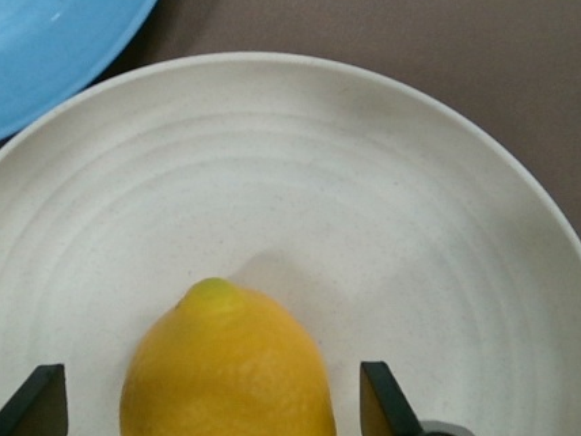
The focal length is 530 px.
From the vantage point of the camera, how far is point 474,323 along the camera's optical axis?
0.582 ft

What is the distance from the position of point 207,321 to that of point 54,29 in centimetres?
10.5

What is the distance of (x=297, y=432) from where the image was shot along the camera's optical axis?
0.457ft

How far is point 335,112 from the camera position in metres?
0.16

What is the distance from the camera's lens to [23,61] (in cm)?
15.9

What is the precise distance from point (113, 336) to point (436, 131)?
0.401 ft

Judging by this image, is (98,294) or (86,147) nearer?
(86,147)

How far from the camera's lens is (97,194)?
0.531 feet

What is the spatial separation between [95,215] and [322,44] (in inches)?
3.75

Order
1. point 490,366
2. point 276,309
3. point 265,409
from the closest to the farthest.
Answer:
point 265,409
point 276,309
point 490,366

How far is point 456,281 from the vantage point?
0.17 metres

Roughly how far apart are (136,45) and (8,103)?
0.05 meters

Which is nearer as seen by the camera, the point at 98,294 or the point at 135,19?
the point at 135,19

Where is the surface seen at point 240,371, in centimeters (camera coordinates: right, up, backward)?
(-1.3, -4.0, -13.9)

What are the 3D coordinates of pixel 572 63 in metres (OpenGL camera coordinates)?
(0.098, 0.054, -0.187)

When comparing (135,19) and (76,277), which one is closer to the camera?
(135,19)

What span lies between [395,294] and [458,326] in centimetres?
2.3

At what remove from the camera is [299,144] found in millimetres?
166

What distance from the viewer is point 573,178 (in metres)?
0.19

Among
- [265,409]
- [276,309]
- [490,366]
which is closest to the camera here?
[265,409]

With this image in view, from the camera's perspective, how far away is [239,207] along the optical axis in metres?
0.17

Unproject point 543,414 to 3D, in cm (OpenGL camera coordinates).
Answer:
(7.8, -6.0, -17.2)

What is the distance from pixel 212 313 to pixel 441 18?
0.12 m
